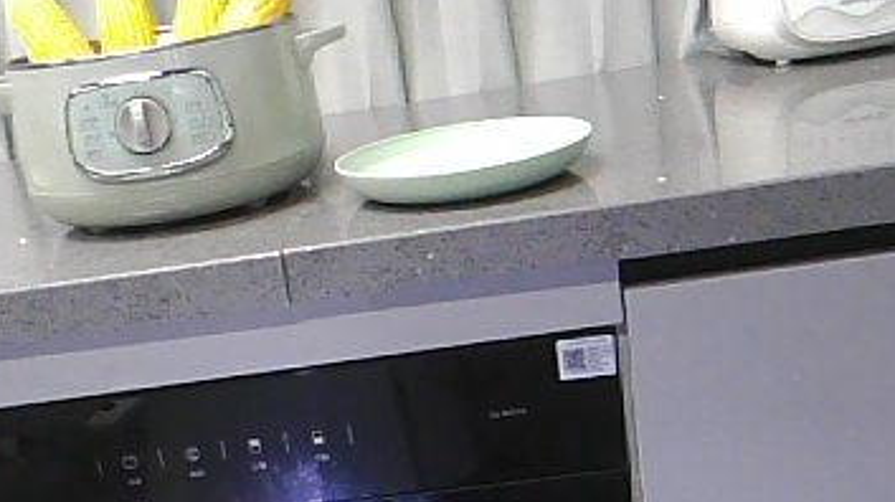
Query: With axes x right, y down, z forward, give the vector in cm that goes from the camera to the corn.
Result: (-26.4, -30.2, 102.1)
